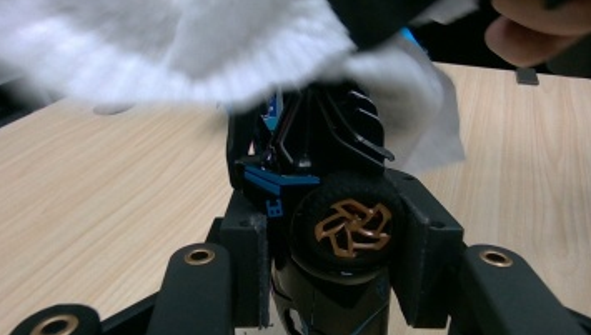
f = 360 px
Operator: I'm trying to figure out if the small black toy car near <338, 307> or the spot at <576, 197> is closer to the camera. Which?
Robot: The small black toy car near <338, 307>
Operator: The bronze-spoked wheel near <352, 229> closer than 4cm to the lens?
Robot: No
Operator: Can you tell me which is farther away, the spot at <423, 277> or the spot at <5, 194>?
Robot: The spot at <5, 194>
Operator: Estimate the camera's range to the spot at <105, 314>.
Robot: About 20.4cm
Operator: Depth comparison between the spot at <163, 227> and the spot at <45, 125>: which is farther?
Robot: The spot at <45, 125>
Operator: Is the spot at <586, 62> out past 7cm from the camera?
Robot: Yes
